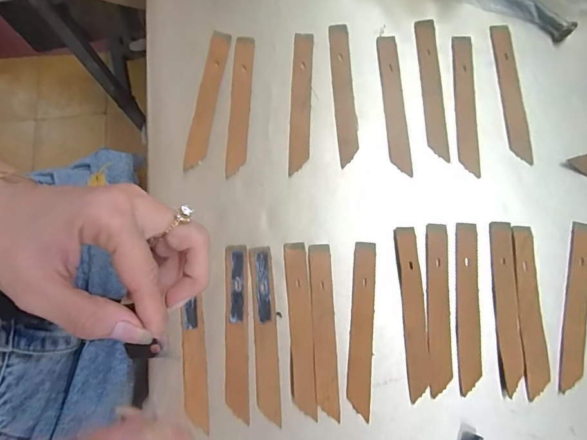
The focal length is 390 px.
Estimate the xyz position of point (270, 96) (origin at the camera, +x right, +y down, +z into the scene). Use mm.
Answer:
(-20, -106, 338)

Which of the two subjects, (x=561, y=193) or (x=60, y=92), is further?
(x=60, y=92)

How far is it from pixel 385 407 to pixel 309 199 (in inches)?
6.47

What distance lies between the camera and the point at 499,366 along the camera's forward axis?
289mm

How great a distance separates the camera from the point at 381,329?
29.6cm

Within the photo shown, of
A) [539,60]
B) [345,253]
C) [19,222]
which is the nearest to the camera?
[19,222]

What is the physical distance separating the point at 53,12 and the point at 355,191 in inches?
25.70

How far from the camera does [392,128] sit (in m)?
0.329

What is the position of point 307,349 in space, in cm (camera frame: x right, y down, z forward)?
(1.0, 9.5, 28.8)

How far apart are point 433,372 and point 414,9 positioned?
305 mm

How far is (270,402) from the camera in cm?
28.4

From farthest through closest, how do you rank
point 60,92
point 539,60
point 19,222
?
point 60,92, point 539,60, point 19,222

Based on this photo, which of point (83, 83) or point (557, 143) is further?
point (83, 83)

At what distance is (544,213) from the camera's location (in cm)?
31.2

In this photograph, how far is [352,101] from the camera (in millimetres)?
331

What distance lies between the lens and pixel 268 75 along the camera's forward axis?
1.119ft

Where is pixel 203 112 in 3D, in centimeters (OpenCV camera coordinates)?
(-7.6, -9.1, 33.2)

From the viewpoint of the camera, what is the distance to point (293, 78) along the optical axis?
1.109 ft

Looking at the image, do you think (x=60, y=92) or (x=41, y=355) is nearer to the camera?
(x=41, y=355)

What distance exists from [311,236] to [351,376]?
0.109 meters

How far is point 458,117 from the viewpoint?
33.3cm

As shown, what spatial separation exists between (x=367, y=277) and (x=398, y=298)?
2.8cm

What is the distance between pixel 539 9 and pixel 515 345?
0.930 feet
